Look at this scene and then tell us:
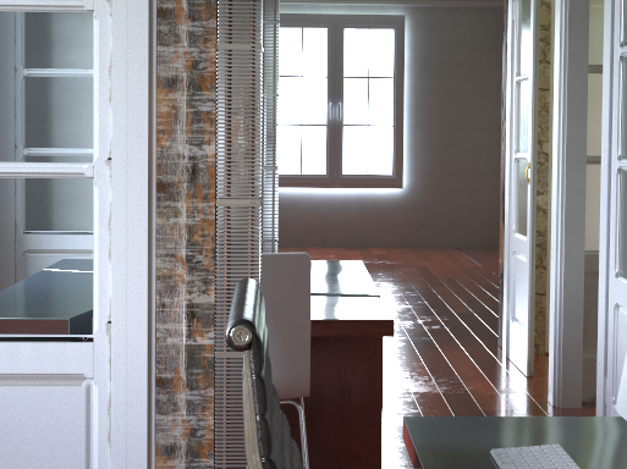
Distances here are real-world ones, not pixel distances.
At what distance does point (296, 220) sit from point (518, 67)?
6.70m

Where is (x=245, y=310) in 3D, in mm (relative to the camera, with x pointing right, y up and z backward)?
(-91, -101, -1450)

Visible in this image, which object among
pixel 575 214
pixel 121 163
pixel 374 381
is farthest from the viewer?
pixel 575 214

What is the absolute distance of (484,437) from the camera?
75.0 inches

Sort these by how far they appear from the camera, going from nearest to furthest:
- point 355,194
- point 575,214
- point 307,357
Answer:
point 307,357 < point 575,214 < point 355,194

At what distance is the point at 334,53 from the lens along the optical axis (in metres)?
12.2

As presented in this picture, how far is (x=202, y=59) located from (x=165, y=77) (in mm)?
105

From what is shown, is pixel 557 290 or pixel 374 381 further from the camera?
pixel 557 290

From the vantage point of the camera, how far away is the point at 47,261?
2849 millimetres

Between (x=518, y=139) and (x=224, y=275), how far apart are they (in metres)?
3.56

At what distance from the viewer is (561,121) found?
4993 mm

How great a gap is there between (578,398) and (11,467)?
3.01 metres

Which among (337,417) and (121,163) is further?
(337,417)

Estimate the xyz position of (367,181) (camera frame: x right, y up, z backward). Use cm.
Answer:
(62, 61, -1238)

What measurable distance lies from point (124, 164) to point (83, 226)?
0.65ft

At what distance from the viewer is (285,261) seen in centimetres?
317

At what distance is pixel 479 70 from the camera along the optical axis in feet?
40.7

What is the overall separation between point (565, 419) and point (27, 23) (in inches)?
66.3

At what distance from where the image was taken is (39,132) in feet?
9.24

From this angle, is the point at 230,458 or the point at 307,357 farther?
the point at 307,357

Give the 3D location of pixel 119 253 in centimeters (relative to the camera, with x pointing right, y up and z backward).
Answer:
(-50, -5, -282)

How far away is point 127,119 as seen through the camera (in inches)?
110

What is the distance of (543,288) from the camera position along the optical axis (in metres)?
6.35
